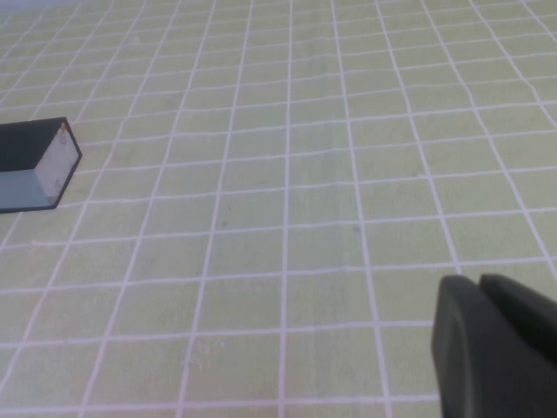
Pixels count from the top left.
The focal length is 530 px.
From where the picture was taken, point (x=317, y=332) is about eleven inches away.
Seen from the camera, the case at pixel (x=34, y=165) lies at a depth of fifteen inches.
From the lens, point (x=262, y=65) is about twenty-one inches away.
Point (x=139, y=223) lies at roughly fourteen inches from the camera.
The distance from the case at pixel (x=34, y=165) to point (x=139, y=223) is three inches.
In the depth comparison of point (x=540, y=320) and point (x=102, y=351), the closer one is point (x=540, y=320).
